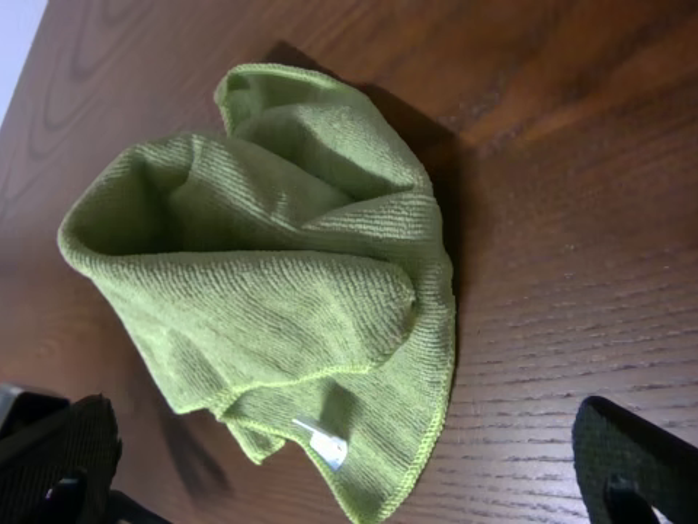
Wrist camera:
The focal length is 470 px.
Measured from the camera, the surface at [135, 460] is 0.42 m away.
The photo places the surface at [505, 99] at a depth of 0.16 m.
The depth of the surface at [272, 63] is 0.24 m.
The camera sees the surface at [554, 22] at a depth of 0.14 m.
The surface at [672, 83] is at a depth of 0.13 m.
